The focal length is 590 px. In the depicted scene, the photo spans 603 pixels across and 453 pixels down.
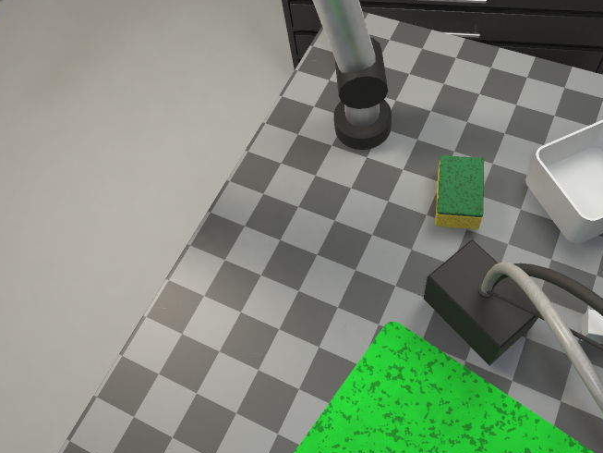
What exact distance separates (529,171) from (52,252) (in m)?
1.301

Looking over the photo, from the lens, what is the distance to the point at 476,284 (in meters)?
0.660

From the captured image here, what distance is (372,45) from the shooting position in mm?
750

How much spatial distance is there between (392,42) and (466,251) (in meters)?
0.419

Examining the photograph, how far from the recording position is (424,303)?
2.416ft

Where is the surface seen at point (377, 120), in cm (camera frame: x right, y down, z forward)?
(10.7, -14.9, 83.0)

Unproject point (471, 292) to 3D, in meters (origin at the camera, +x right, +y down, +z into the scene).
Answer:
(0.189, 0.073, 0.657)

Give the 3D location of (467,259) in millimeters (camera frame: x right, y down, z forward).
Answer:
(190, 37, 675)

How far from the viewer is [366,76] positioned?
2.368 feet

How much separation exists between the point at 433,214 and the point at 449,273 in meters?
0.140

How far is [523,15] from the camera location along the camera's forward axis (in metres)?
1.402

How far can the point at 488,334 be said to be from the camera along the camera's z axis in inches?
24.95

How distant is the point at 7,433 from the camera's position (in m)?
1.411

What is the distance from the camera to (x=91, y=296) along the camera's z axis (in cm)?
154.9

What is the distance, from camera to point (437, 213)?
755 millimetres
